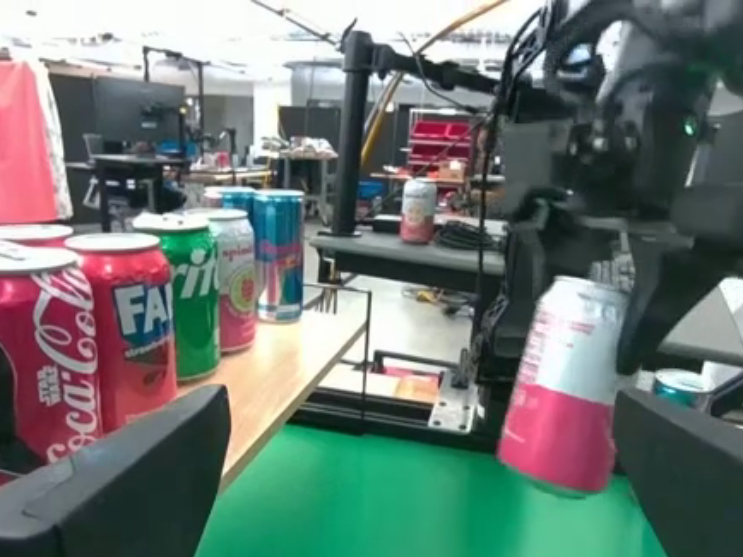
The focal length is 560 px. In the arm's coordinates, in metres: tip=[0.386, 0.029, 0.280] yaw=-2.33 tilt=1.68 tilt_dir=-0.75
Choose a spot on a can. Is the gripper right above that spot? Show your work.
Can: pixel (564, 388)
Where the gripper would land: below the image
Error right in the image ≈ 0.099 m
Error up in the image ≈ 0.186 m
Image right, in the arm's axes = (cos(yaw), sin(yaw)) = (cos(-2.33), sin(-2.33)) = (-0.688, -0.725)
Image up, in the arm's axes = (-sin(yaw), cos(yaw)) = (0.725, -0.688)
Move = error right × image right + error up × image up = 0.099 × (-0.688, -0.725) + 0.186 × (0.725, -0.688) = (0.067, -0.200) m
Target = tip + move = (0.386, 0.029) + (0.067, -0.200) = (0.453, -0.171) m
Distance to move = √(0.067² + (-0.200)²) = 0.211 m
Lined up (within 0.02 m)? 0.211 ≥ 0.02, so no
